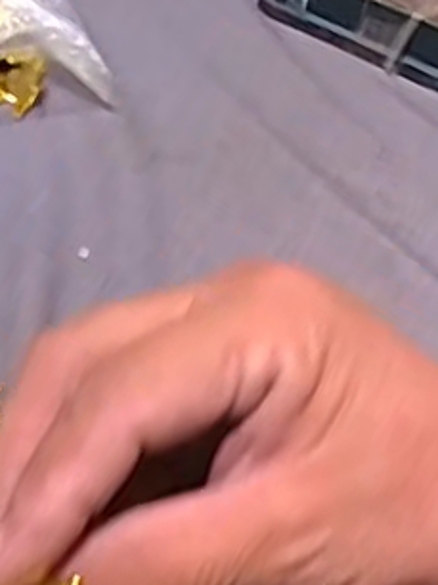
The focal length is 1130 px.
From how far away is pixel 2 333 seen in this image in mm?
414

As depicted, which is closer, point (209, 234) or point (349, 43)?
point (209, 234)

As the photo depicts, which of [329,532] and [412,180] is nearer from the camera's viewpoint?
[329,532]

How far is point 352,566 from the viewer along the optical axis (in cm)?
22.9

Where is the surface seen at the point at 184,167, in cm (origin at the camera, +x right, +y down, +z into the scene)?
(-1.5, -5.6, 49.9)

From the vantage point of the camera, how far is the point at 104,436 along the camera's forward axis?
0.217 meters

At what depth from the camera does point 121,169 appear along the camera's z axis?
19.31 inches

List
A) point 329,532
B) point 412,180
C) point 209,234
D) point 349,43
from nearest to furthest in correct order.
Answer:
point 329,532
point 209,234
point 412,180
point 349,43

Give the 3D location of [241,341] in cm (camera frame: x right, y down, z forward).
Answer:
(0.4, 1.0, 22.4)

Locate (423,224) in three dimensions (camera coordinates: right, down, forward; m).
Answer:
(0.088, -0.030, 0.497)

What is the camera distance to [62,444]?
0.714 feet

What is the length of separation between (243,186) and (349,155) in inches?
2.40

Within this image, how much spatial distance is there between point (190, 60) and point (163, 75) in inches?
0.89

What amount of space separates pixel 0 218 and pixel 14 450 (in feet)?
0.812

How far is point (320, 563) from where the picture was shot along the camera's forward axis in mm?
228

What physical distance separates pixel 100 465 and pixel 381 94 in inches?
15.34

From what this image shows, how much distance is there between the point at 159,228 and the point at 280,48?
0.555ft

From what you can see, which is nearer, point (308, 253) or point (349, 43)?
point (308, 253)

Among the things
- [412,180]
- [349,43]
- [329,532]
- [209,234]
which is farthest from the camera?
[349,43]

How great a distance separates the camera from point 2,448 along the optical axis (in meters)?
0.231

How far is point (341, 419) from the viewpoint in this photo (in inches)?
9.00

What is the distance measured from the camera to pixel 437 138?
546 millimetres

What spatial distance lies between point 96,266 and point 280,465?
23.5 cm
